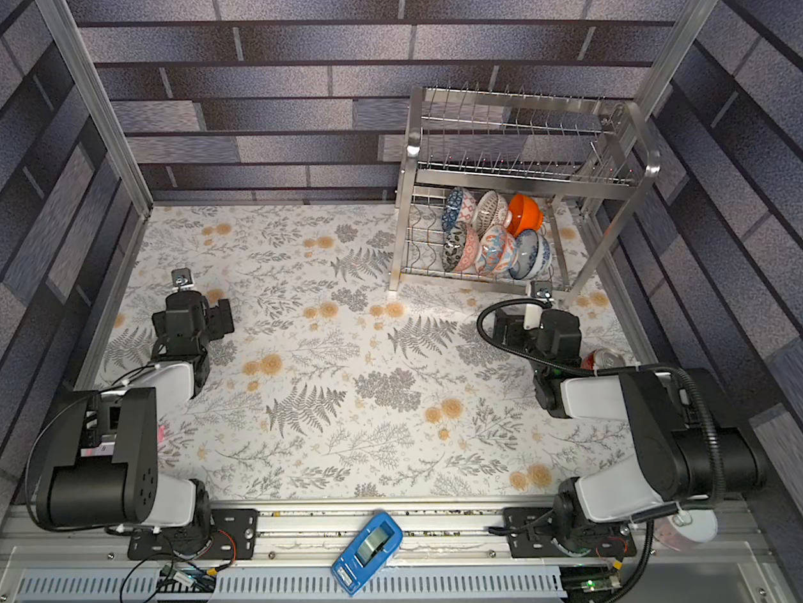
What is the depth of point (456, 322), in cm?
101.1
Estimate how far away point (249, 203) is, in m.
1.268
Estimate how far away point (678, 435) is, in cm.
47.0
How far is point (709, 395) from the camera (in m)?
0.495
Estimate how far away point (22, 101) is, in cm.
80.1
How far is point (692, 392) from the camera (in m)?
0.525
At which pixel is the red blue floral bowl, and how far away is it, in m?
(497, 248), 1.076 m
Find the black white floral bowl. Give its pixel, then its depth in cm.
(452, 240), 109.4 cm
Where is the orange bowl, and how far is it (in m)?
(525, 214), 1.061 m
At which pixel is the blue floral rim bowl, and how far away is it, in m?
(529, 256), 1.063 m
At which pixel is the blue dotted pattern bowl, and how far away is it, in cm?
(454, 201), 116.1 cm
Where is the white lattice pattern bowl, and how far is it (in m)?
(486, 209), 1.158 m
